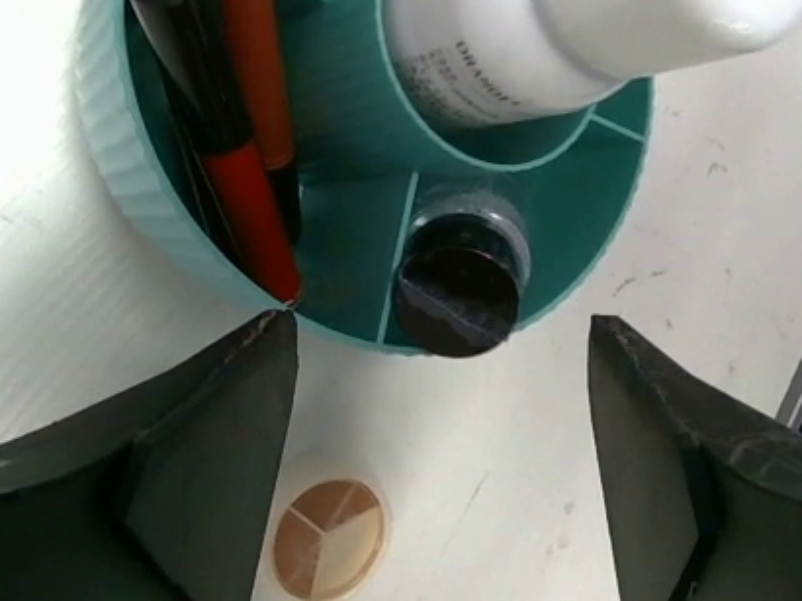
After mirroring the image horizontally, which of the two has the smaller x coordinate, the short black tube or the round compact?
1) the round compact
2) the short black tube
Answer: 2
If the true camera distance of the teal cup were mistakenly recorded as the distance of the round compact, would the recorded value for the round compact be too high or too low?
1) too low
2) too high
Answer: 1
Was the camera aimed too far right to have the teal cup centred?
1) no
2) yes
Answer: 2
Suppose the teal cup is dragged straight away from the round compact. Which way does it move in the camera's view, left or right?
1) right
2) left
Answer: 2
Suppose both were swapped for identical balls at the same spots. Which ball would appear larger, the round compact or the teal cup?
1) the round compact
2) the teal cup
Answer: 2
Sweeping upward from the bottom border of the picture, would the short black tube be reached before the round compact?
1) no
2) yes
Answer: 1
